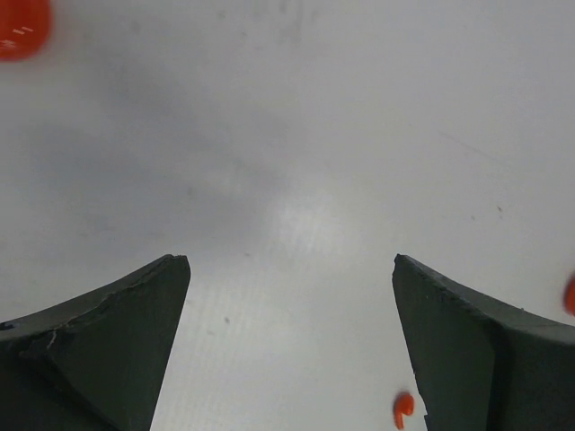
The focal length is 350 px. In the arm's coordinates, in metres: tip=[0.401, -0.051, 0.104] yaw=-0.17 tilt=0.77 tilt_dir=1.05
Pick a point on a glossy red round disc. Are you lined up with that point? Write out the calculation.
Glossy red round disc: at (24, 18)
Where the gripper would land if lowered straight down: (247, 226)
Gap right in the image ≈ -0.108 m
Gap up in the image ≈ 0.107 m
Image right, in the arm's axes = (cos(yaw), sin(yaw)) = (cos(-0.17), sin(-0.17)) = (0.986, -0.169)
Image up, in the arm's axes = (-sin(yaw), cos(yaw)) = (0.169, 0.986)
Move = gap right × image right + gap up × image up = -0.108 × (0.986, -0.169) + 0.107 × (0.169, 0.986) = (-0.088, 0.124) m
Goal = tip + move = (0.401, -0.051) + (-0.088, 0.124) = (0.313, 0.073) m
Distance to move = √((-0.088)² + 0.124²) = 0.152 m
Lined up (within 0.02 m)? 0.152 ≥ 0.02, so no
